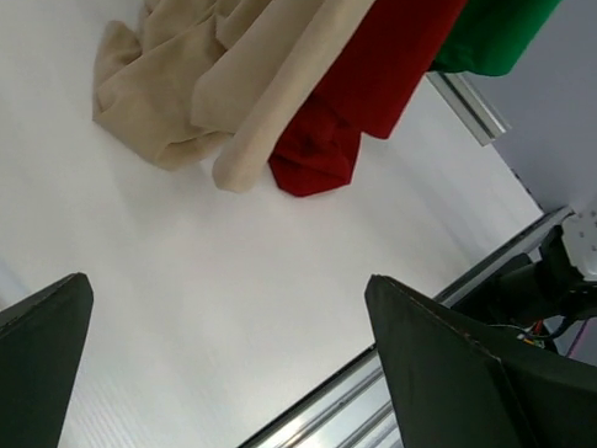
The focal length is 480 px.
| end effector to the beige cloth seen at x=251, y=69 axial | 20.9 cm |
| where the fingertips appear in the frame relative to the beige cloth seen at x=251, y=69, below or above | Below |
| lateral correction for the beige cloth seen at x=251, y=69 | Right |
